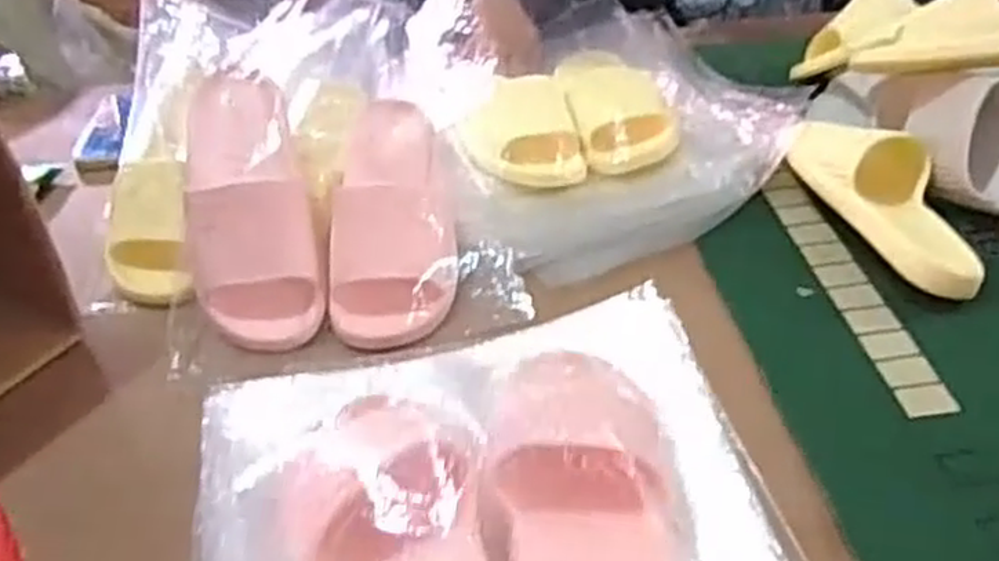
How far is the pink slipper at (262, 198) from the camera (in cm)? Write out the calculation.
Edge pixels: (225, 74), (272, 354)
True size across the view ≈ 23.0 cm
Apparent size = √((272 − 225)² + (354 − 74)²) = 284 px
Focal length ≈ 960 px
Depth = focal length × true size ÷ apparent size = 960 × 23.0 ÷ 284 = 77.7 cm
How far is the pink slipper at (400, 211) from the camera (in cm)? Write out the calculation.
Edge pixels: (393, 100), (392, 350)
True size across the view ≈ 21.3 cm
Apparent size = √((393 − 392)² + (350 − 100)²) = 250 px
Depth = focal length × true size ÷ apparent size = 960 × 21.3 ÷ 250 = 81.8 cm
